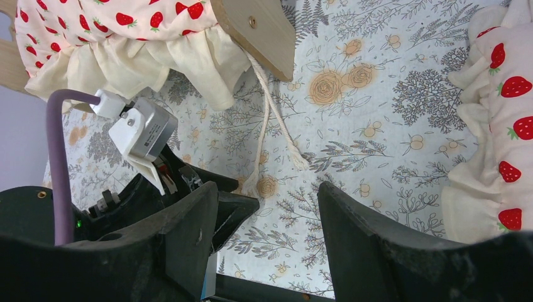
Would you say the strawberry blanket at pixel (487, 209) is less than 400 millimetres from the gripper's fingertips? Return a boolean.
true
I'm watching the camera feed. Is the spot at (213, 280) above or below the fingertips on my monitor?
below
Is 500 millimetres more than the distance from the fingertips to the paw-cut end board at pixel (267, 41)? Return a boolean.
true
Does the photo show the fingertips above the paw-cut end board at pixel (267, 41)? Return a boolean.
false
